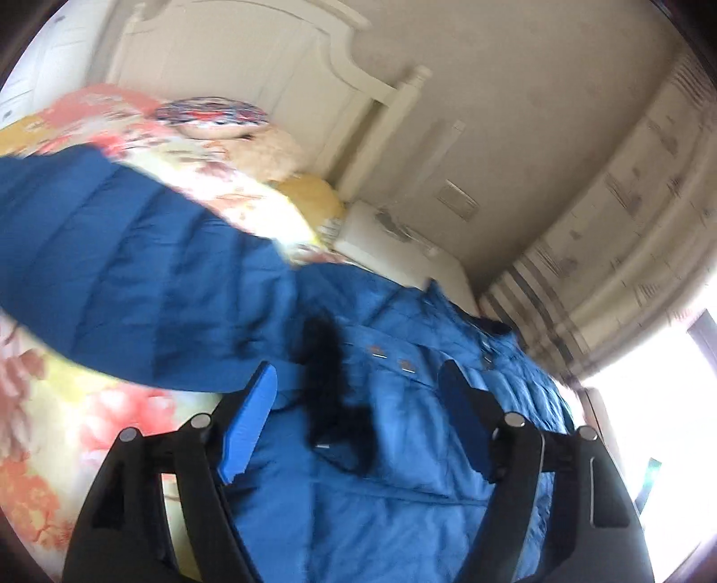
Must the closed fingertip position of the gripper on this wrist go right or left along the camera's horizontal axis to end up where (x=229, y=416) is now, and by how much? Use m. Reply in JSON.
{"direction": "left", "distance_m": 0.040}

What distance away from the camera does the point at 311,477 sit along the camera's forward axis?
14.6 centimetres

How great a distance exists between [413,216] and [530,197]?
491mm

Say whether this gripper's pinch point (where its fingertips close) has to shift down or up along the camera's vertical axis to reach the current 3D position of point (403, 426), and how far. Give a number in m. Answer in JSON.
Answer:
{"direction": "down", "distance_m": 0.055}

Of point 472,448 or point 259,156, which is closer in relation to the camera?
point 472,448

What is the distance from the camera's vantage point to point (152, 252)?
159 mm

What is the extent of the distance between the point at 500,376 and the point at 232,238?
0.353 m

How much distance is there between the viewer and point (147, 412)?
5.07 inches

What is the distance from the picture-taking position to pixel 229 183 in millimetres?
282

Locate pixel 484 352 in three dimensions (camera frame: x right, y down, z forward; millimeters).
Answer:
(176, 79, 356)

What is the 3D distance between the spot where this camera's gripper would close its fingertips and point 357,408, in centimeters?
5.7

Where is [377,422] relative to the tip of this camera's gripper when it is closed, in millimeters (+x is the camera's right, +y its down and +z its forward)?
(12, 46, 33)

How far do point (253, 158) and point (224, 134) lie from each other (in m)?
0.109

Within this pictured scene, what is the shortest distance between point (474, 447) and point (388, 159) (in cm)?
97.4

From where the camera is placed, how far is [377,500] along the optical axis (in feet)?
0.506

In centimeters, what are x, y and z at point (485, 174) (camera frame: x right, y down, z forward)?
(47.1, -44.9, 87.8)

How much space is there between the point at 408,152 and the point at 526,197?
1.637ft

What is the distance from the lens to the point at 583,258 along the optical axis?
67.2 cm

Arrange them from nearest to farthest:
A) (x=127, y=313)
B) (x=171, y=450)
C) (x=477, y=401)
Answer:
(x=171, y=450)
(x=477, y=401)
(x=127, y=313)

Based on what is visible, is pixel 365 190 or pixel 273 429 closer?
pixel 273 429

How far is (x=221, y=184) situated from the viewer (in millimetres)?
271

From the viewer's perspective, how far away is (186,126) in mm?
483

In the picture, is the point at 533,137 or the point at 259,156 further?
the point at 533,137

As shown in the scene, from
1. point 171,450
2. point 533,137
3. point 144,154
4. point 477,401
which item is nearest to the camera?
point 171,450

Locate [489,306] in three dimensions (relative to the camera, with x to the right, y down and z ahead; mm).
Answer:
(453, 34, 884)

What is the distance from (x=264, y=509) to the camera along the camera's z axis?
0.115 metres

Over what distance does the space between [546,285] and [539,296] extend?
0.042m
